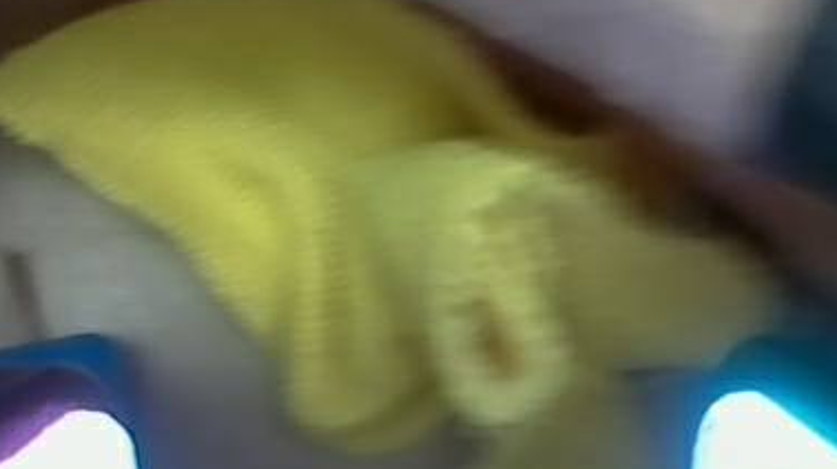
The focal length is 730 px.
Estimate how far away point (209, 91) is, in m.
0.120
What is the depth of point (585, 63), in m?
0.062
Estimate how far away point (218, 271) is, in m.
0.126
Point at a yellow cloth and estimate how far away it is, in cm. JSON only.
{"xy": [435, 257], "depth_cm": 8.3}
